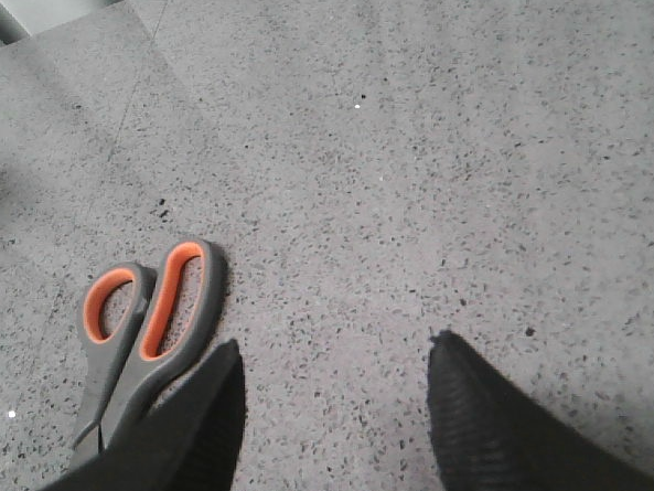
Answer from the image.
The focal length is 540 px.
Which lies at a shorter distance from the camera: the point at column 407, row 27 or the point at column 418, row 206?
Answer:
The point at column 418, row 206 sits closer.
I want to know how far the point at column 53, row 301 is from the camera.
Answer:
About 30.7cm from the camera.
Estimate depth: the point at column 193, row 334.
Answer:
Estimated at 24.4cm.
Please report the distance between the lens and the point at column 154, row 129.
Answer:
Maybe 37.9cm.
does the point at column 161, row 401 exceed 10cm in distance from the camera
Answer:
Yes
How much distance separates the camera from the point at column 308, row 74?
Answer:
Somewhere near 35.1cm.
